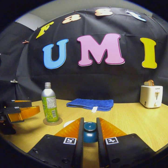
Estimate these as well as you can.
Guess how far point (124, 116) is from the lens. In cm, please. 30.4 centimetres
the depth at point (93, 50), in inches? 20.9 inches
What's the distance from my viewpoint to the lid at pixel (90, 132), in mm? 89 millimetres
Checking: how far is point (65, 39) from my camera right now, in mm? 592 millimetres
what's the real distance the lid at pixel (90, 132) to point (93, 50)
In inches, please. 23.1 inches
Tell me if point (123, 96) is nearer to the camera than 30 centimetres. no
